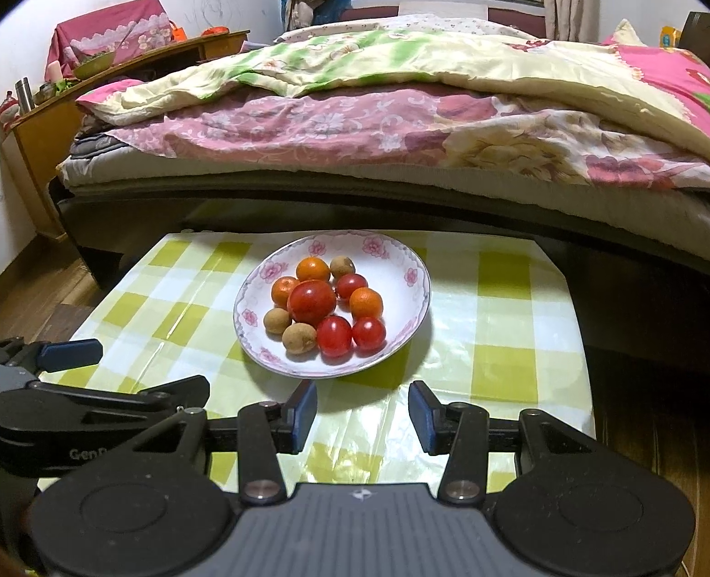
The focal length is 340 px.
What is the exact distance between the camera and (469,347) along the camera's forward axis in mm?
278

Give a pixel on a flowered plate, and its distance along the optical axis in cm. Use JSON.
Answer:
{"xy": [407, 271], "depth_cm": 32.3}

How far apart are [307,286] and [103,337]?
0.281 meters

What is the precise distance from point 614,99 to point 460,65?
0.171 meters

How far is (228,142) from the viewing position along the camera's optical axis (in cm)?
36.7

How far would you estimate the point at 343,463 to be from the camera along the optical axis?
8.69 inches

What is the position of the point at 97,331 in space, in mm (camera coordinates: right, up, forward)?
(-332, -49, 346)

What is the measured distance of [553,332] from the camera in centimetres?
27.0

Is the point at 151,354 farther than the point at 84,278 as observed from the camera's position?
No

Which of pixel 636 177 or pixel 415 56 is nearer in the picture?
pixel 636 177

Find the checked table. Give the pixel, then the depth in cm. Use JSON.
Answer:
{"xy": [505, 321], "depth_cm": 28.9}

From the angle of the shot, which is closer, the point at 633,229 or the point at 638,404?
the point at 633,229

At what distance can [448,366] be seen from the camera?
0.880 ft

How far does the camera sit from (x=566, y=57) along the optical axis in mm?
404

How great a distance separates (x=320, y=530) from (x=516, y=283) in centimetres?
32.2

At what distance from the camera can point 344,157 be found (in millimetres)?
316

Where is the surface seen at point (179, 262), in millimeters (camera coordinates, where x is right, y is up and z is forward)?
(-241, 38, 425)

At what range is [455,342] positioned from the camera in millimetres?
284

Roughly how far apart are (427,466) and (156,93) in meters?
0.728
